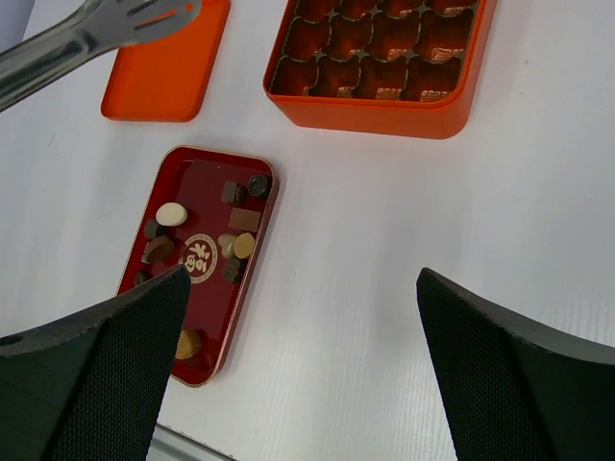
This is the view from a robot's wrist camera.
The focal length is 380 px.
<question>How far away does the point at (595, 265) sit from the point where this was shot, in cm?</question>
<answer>Estimated at 26.4 cm.</answer>
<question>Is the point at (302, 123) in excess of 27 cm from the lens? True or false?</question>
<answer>True.</answer>
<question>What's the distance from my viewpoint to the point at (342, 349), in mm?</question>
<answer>Somewhere near 328 mm.</answer>
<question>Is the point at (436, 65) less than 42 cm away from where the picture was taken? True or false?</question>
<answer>True.</answer>
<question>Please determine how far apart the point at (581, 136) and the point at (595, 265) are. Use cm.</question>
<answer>Roughly 9.9 cm.</answer>
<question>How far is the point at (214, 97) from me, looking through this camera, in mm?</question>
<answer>The point at (214, 97) sits about 459 mm away.</answer>
